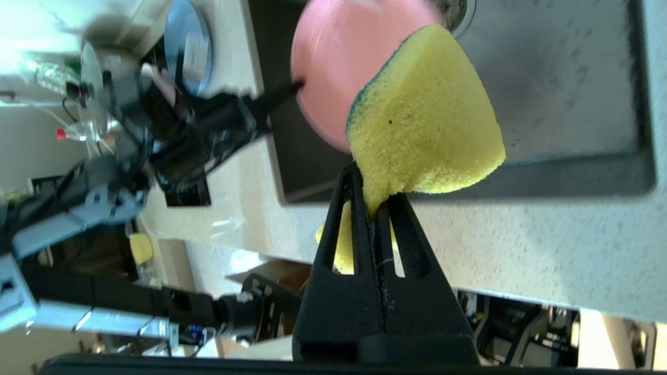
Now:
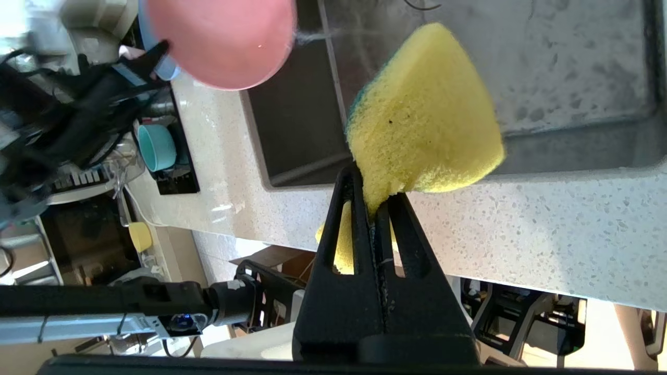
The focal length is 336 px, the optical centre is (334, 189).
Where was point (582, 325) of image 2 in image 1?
[575, 348]
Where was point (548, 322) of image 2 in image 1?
[543, 345]
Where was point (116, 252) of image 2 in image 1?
[113, 263]
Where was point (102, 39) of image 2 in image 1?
[125, 56]
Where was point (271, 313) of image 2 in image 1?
[277, 325]
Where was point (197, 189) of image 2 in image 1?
[206, 203]
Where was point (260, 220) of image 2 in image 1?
[273, 235]
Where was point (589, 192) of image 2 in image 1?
[588, 216]
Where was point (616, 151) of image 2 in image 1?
[610, 181]
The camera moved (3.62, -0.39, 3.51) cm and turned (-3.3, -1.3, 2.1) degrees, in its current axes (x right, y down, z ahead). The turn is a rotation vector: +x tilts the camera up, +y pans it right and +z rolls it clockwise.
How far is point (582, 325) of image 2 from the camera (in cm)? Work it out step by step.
Same point in image 1: (575, 348)
Lens distortion: small
Corrected for the turn = (575, 348) rotated by (3.3, 1.3, -2.1) degrees = (586, 318)
Disparity in y = 318 - 325 = -7 px, too small to triangulate
Estimated depth ≈ 90.1 cm
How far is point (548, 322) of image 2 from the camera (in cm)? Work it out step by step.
Same point in image 1: (543, 345)
Lens distortion: small
Corrected for the turn = (543, 345) rotated by (3.3, 1.3, -2.1) degrees = (554, 316)
Disparity in x = 554 - 548 = 6 px, too small to triangulate
Estimated depth ≈ 100.5 cm
